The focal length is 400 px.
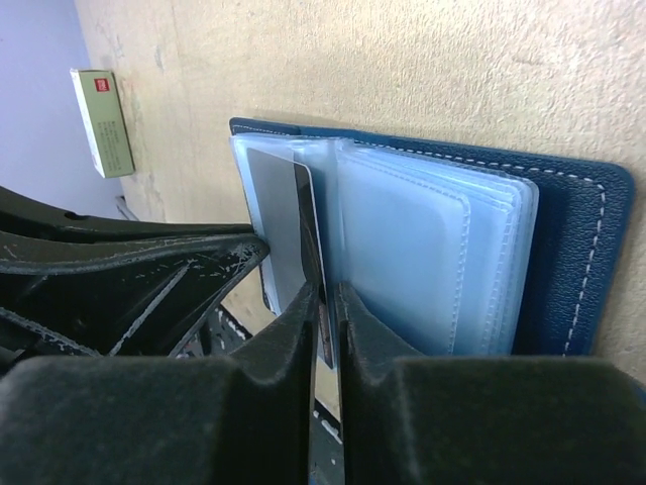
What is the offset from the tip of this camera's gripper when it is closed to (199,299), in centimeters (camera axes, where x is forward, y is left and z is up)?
(3.2, 5.9, -0.8)

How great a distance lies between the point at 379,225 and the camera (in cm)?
11.5

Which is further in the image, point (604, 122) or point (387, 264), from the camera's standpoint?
point (387, 264)

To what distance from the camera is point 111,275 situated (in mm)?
158

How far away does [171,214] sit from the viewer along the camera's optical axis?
1.224 feet

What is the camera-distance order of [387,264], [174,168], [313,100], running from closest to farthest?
[387,264]
[313,100]
[174,168]

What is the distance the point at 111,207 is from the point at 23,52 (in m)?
0.232

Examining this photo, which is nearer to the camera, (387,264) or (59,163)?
(387,264)

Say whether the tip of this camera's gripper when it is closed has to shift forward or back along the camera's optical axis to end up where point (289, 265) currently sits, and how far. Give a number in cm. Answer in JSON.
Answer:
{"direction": "forward", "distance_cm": 2.2}

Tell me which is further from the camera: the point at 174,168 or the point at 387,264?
the point at 174,168

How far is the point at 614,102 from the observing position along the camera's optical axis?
0.069 metres

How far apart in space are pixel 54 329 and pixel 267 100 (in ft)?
0.403

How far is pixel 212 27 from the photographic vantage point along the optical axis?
193 millimetres

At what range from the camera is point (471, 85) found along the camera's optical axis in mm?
90

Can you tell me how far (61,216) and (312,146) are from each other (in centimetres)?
11.6

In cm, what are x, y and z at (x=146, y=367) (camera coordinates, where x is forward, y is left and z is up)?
(3.4, 1.6, -1.0)

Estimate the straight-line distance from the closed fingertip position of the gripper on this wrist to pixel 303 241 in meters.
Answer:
0.020

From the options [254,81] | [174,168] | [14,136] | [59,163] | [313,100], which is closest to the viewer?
[313,100]

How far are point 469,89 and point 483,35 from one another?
0.036ft

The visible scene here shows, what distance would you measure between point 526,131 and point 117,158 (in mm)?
465

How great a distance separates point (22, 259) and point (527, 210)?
156 mm

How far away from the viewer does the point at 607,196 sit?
7.1 centimetres

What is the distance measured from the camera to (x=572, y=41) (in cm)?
7.2

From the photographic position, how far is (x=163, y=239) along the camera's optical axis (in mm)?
167

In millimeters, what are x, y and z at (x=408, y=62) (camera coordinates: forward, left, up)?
(103, -21, 48)

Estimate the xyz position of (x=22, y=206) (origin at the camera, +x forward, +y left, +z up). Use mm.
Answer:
(159, 125, 17)

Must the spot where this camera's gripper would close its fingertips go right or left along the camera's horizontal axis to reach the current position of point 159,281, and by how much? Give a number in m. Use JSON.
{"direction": "left", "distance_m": 0.071}
